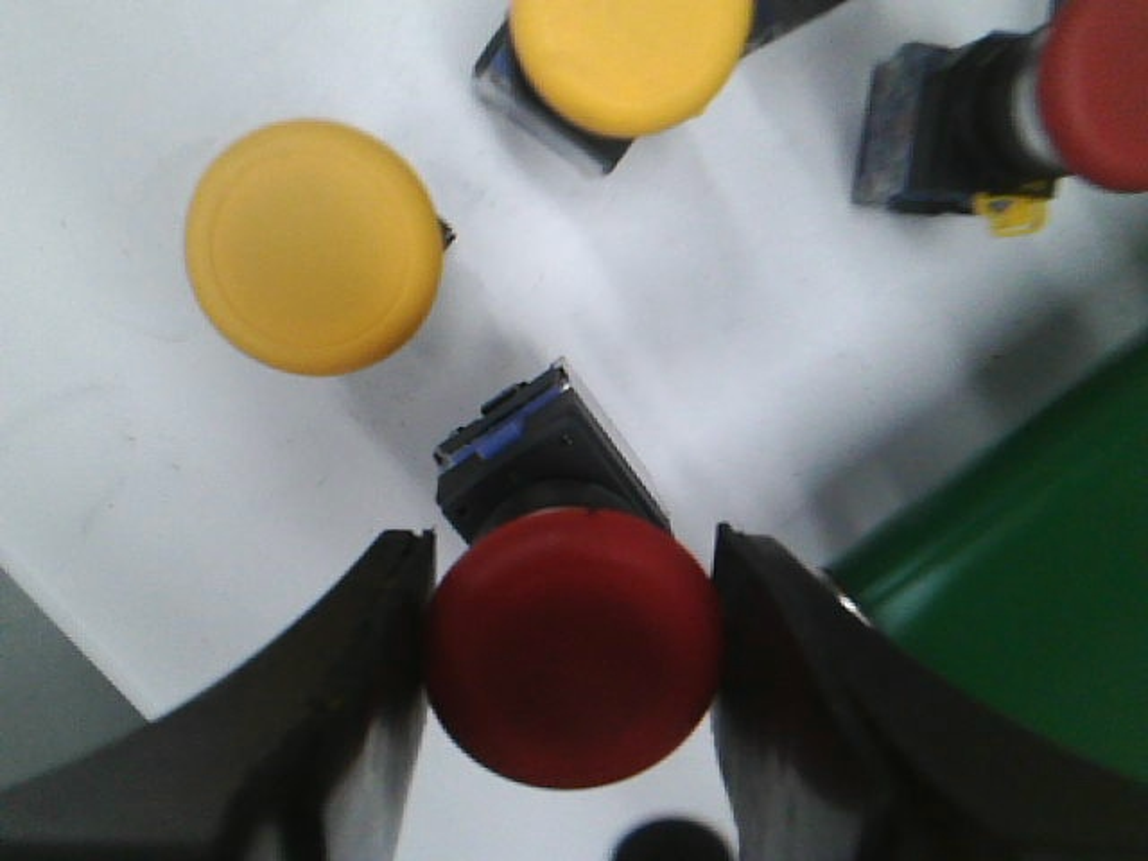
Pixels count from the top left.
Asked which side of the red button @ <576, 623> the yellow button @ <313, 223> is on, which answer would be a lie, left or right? Right
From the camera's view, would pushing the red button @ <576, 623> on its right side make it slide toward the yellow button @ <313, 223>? Yes
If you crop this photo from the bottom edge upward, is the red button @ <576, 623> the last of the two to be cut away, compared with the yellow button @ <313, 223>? No
